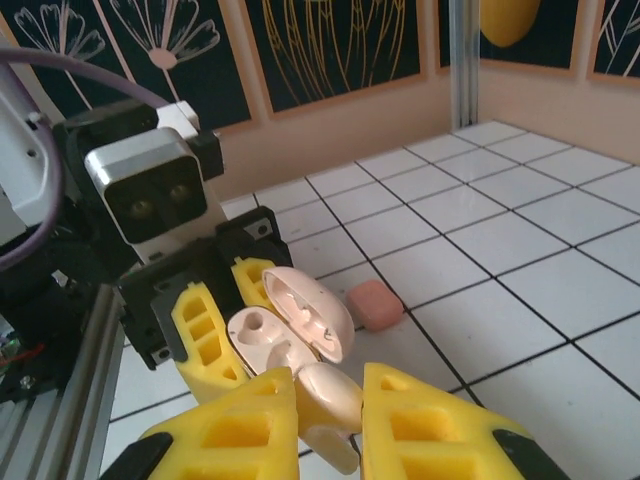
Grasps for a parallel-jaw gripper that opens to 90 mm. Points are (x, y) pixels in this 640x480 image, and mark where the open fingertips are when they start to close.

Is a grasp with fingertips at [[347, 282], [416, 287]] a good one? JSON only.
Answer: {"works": false, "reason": "slips"}

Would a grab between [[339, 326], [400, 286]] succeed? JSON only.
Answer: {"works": true}

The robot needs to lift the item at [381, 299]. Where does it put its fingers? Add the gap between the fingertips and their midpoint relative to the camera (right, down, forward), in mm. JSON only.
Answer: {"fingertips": [[347, 321], [402, 296]], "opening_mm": 64, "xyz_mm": [57, 66, 402]}

